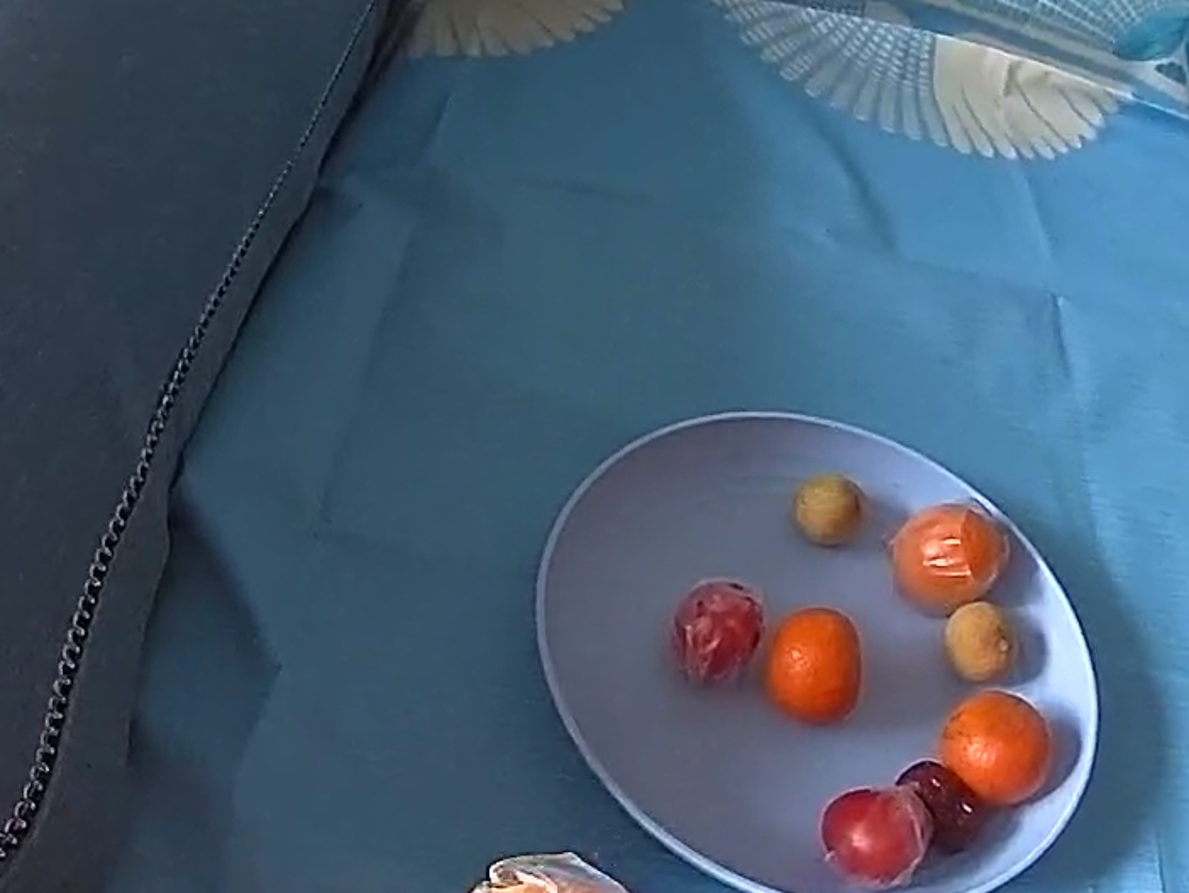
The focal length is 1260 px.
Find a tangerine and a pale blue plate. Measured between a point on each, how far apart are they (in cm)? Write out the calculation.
Tangerine: pixel (815, 663), depth ~ 39.5 cm
Pale blue plate: pixel (600, 583), depth ~ 41.8 cm
Difference across the image ~ 7.3 cm
Depth difference = 41.8 - 39.5 = 2.3 cm
Total distance = sqrt(difference across the image**2 + depth difference**2) = sqrt(7.3**2 + 2.3**2) = 7.7 cm
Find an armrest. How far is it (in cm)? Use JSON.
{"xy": [7, 210], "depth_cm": 31.5}
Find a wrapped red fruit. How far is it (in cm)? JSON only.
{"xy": [718, 629], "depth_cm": 40.2}
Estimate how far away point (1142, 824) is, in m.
0.415
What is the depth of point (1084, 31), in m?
0.645
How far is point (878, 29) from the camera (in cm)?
66.0
